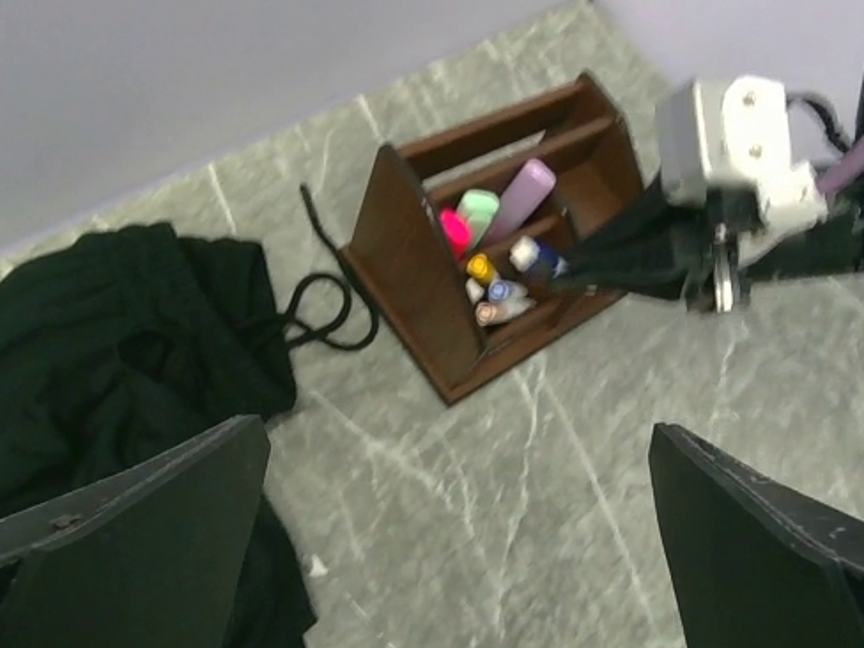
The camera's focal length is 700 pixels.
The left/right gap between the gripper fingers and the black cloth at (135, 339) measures 19.1 centimeters left.
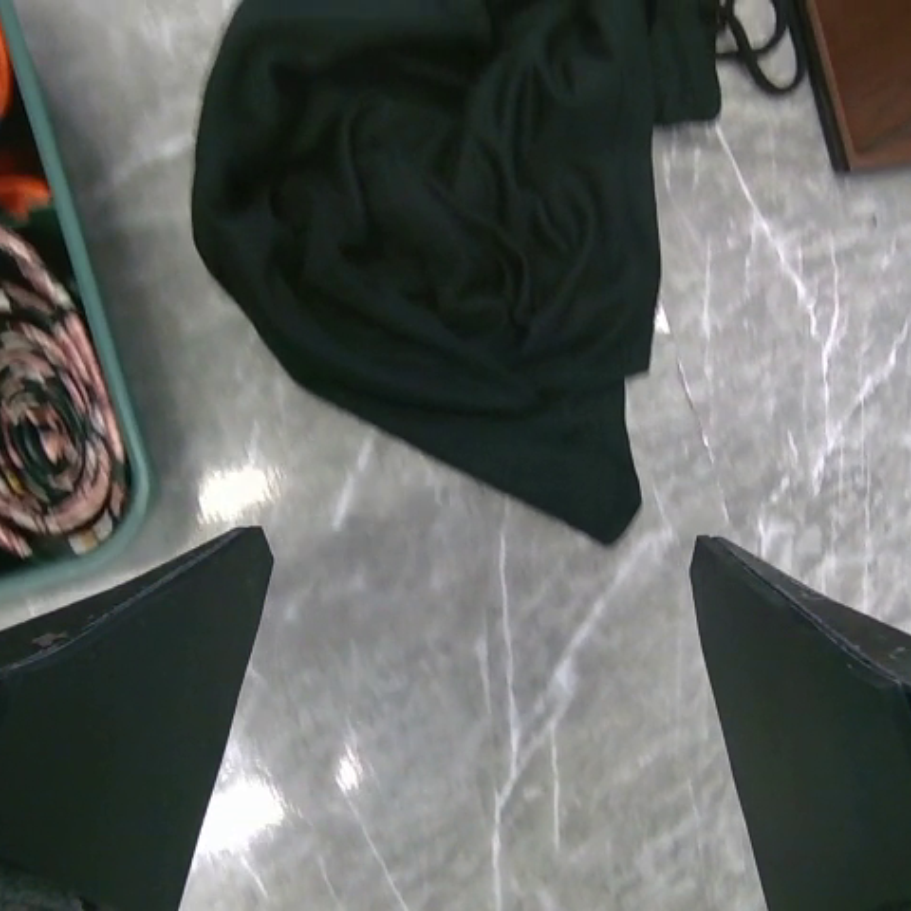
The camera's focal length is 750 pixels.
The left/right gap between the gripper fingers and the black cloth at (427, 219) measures 3.0 centimeters left.
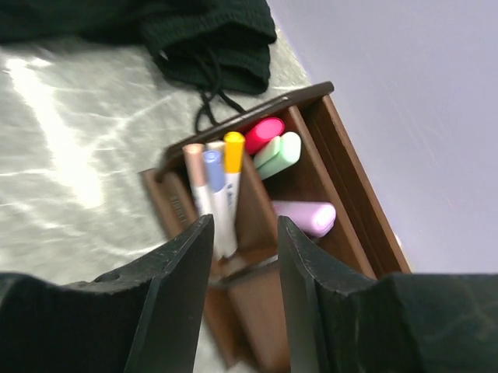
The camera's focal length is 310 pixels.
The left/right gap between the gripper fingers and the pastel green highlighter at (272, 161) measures 1.8 centimeters right.
